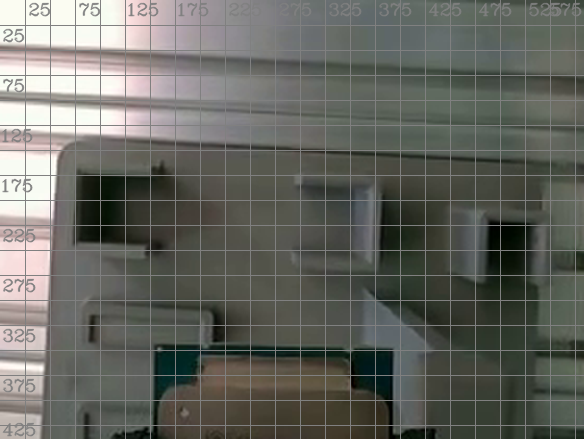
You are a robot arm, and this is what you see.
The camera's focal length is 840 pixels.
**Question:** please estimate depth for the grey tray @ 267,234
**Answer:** 37.7 centimeters.

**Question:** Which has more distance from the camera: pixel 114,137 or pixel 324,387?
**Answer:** Pixel 114,137.

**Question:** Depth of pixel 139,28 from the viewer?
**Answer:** 37.4 centimeters.

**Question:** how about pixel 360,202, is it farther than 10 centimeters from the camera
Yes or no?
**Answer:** Yes.

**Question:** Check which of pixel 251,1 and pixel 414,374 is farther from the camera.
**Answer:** Pixel 251,1.

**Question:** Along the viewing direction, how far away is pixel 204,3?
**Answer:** 37.5 centimeters.

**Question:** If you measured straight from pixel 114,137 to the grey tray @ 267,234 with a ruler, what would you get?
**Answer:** 8.3 centimeters.

